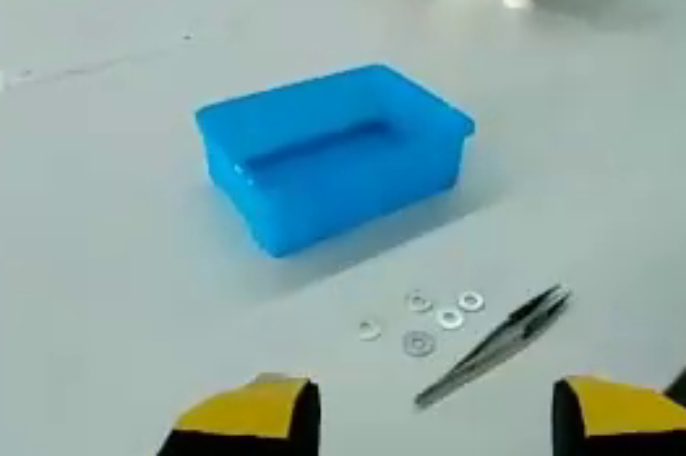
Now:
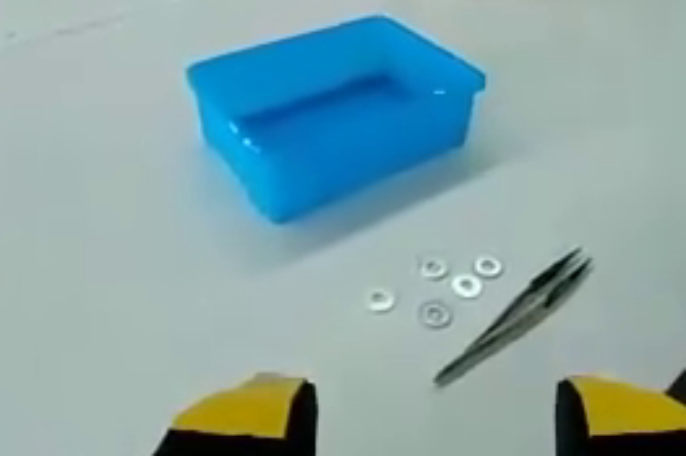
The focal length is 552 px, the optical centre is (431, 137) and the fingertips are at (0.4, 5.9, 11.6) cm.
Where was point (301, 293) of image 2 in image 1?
[293, 322]
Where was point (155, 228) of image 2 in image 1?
[162, 259]
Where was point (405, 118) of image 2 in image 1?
[399, 161]
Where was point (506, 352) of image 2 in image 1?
[483, 379]
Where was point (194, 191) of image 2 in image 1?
[197, 228]
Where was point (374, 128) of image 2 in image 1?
[370, 171]
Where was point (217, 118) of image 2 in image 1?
[223, 159]
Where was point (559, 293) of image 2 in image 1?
[537, 325]
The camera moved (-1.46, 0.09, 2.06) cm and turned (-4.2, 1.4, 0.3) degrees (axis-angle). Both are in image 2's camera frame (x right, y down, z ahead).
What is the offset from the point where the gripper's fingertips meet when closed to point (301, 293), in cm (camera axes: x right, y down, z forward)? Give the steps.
Match in image 1: (293, 322)
Lens distortion: too large to triangulate
Estimated depth ~ 26.5 cm
Right of the camera ~ -6.6 cm
Down from the camera ~ 7.8 cm
From the fingertips = (right, down, depth) - fingertips = (-6.6, 7.8, 26.5) - (0.4, 5.9, 11.6) = (-7.0, 1.9, 14.9) cm
Between the fingers? no
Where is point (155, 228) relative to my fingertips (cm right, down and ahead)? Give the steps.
Match in image 1: (162, 259)
Lens distortion: too large to triangulate
Estimated depth ~ 28.5 cm
Right of the camera ~ -15.9 cm
Down from the camera ~ 5.2 cm
From the fingertips = (right, down, depth) - fingertips = (-15.9, 5.2, 28.5) - (0.4, 5.9, 11.6) = (-16.3, -0.7, 16.9) cm
Between the fingers? no
